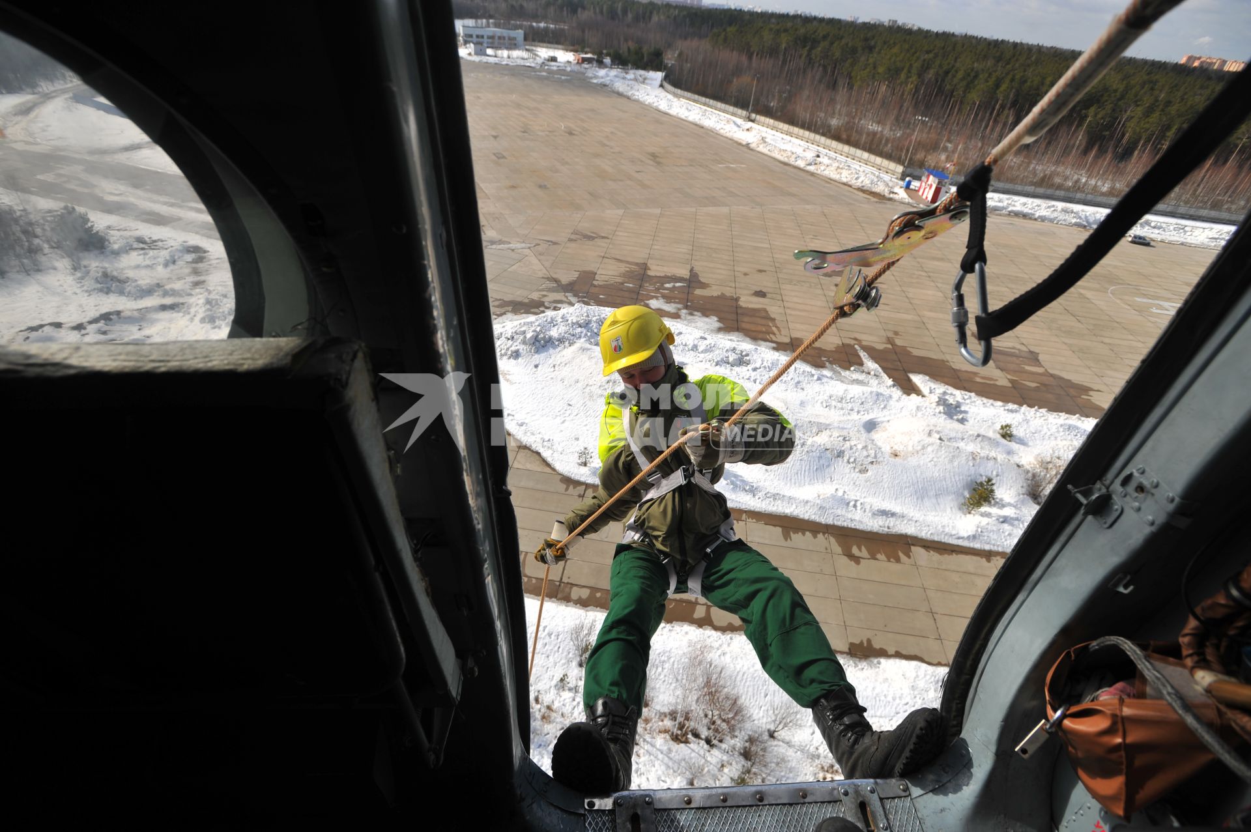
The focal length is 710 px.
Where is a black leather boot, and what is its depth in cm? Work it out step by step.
Location: (876, 743)
Edges: (813, 720), (937, 752)
Size in the image = √((937 − 813)² + (752 − 720)²) = 128 px
True size ≈ 26.6 cm
Distance = focal length × true size / size in the image = 710 × 26.6 / 128 = 147.5 cm
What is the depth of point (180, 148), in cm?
76.4
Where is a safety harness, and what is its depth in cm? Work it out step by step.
Location: (664, 488)
Edges: (632, 408), (692, 593)
Size in the image = √((692 − 632)² + (593 − 408)²) = 194 px
True size ≈ 54.0 cm
Distance = focal length × true size / size in the image = 710 × 54.0 / 194 = 197.6 cm
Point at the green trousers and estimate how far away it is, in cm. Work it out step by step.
Location: (724, 591)
Edges: (604, 621), (825, 633)
Size in the image = √((825 − 604)² + (633 − 621)²) = 221 px
True size ≈ 54.5 cm
Distance = focal length × true size / size in the image = 710 × 54.5 / 221 = 175.1 cm
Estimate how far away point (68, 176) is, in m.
0.749
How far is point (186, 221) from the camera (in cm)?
80.8
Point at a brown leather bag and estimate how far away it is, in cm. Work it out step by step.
Location: (1126, 735)
Edges: (1051, 670), (1184, 780)
Size in the image = √((1184 − 1051)² + (780 − 670)²) = 173 px
True size ≈ 25.6 cm
Distance = focal length × true size / size in the image = 710 × 25.6 / 173 = 105.1 cm
